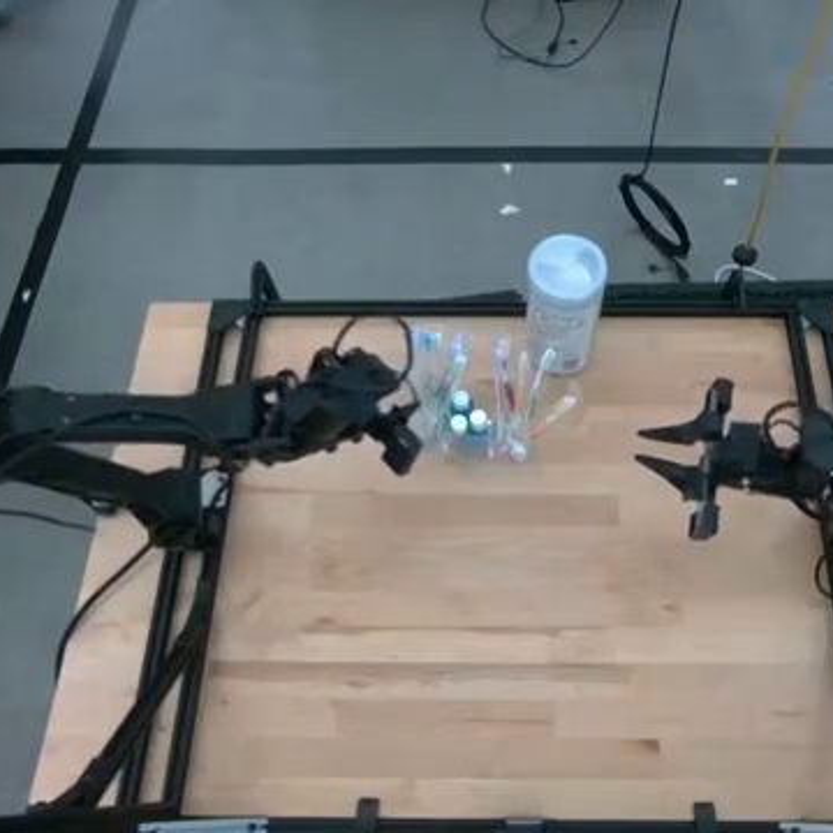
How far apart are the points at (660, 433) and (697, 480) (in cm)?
6.8
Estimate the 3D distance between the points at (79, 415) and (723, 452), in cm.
65.8
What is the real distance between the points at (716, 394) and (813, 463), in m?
0.126
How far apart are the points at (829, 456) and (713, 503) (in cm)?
12.2
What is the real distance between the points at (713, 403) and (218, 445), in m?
0.536
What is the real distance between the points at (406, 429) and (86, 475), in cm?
35.0
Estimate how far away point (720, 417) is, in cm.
81.4
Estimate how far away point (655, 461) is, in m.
0.800
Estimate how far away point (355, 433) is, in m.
0.854
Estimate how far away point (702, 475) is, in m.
0.781
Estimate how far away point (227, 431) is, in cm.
73.5
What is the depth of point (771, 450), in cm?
80.0
